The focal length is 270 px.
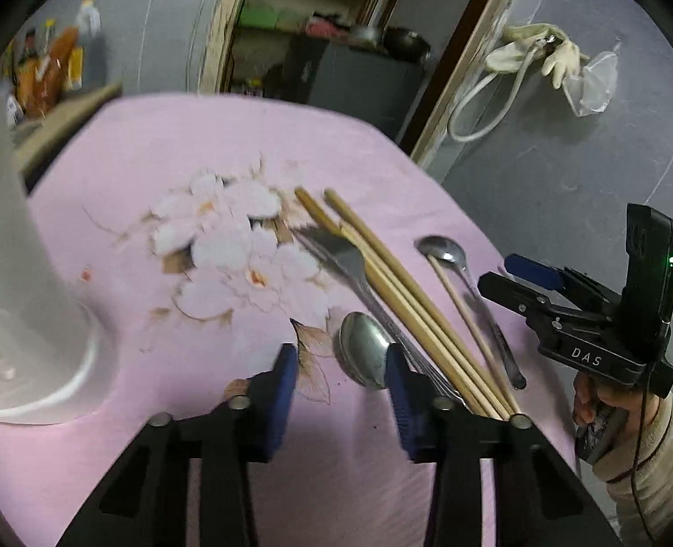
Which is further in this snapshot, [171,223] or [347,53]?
[347,53]

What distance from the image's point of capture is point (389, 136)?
1.170 meters

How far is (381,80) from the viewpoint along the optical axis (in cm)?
92.1

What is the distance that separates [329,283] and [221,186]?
0.389ft

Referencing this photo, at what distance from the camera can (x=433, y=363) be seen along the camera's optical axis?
0.157 meters

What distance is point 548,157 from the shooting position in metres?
0.534

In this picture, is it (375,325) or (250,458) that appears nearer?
(250,458)

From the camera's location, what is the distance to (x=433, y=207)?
274 millimetres

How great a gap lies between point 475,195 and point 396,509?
0.922 metres

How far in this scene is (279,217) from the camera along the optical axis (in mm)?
197

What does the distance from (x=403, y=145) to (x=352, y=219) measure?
87.4 cm

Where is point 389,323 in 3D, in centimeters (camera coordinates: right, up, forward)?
(3.3, -3.1, 16.5)

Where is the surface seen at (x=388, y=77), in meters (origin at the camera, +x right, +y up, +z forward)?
(0.216, 0.828, 0.916)

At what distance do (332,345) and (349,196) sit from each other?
149 millimetres

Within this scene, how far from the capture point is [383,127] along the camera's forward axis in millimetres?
1121

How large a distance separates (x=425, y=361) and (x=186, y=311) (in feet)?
0.461

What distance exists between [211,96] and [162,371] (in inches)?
15.34

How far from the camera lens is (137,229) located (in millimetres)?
147

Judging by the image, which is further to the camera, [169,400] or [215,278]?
[215,278]

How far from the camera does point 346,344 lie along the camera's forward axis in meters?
0.135

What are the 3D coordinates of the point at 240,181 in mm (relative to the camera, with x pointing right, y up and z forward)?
(-80, 77, 209)

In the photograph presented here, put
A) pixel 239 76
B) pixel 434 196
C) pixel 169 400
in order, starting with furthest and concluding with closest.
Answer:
pixel 239 76 → pixel 434 196 → pixel 169 400

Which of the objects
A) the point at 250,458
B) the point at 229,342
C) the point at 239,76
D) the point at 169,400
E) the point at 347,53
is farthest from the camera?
the point at 239,76
